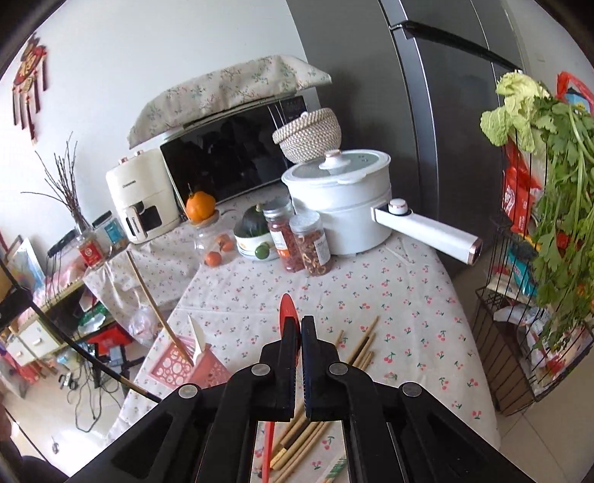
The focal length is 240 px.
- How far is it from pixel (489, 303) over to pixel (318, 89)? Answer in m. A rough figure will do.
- Just about 0.98 m.
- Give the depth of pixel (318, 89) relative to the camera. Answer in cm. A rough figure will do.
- The depth is 86 cm.
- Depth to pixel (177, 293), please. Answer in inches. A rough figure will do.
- Estimated at 29 in.
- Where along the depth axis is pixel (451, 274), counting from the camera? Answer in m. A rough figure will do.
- I'd say 0.69 m.
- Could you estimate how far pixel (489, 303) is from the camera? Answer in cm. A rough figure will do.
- Looks like 37 cm.
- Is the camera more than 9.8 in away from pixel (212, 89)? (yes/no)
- yes
